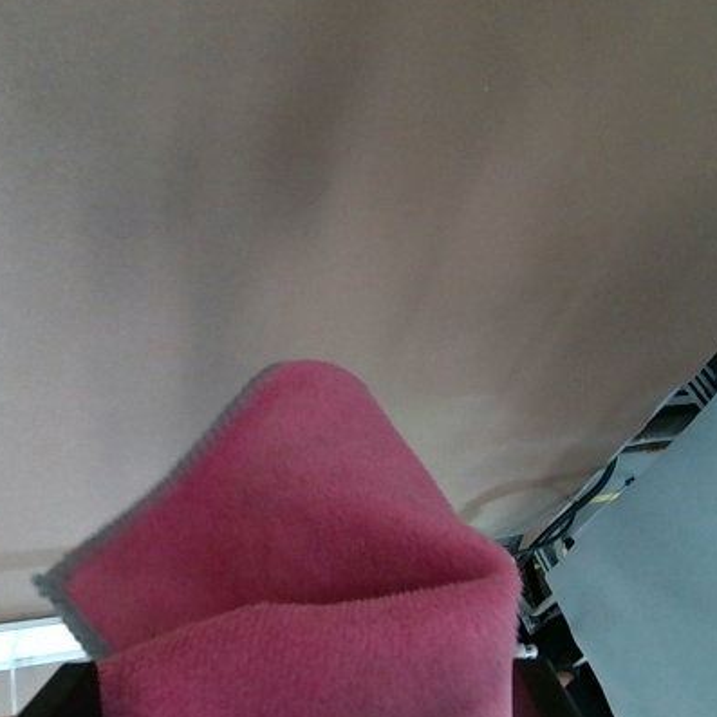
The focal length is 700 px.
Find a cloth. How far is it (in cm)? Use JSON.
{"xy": [297, 622], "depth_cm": 14.9}
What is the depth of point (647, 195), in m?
0.54
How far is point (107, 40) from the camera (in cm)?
33.3
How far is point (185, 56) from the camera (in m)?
0.35
